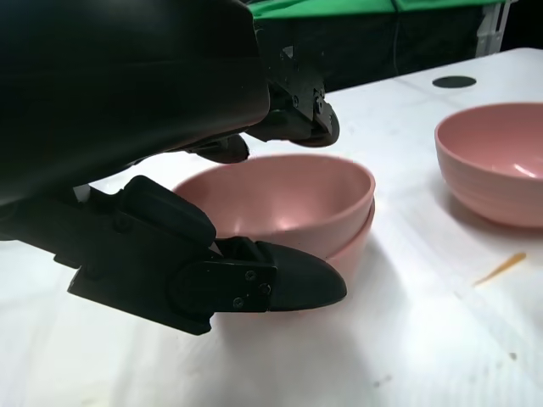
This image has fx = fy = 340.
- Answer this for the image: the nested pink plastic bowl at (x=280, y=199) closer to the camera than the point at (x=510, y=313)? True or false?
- False
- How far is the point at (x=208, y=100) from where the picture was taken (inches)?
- Around 2.9 in
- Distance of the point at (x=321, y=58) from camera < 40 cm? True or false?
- False
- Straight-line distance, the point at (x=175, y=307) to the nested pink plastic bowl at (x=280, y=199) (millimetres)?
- Around 171 mm
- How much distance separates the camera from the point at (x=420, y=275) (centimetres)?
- Around 21.6 cm
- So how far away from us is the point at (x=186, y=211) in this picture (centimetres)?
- Around 9.6 cm
